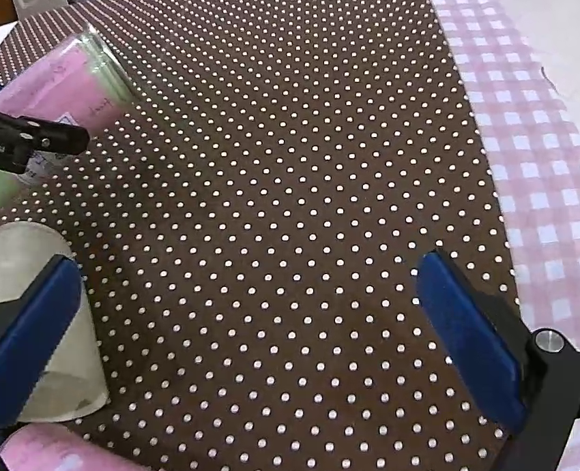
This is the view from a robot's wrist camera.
[INFO] the spot at pixel (x=248, y=174) z-depth (m): 0.28
[INFO] the spot at pixel (x=514, y=261) distance to camera (m): 0.22
[INFO] camera depth of the spot at pixel (x=71, y=107) (m): 0.23
[INFO] depth to the pink checked cloth at (x=540, y=153) (m): 0.25
[INFO] distance from camera to the spot at pixel (x=337, y=401) (m): 0.20
[INFO] depth of the pale green cup at (x=17, y=266) (m): 0.18
[INFO] the spot at pixel (x=564, y=304) depth estimate (m): 0.20
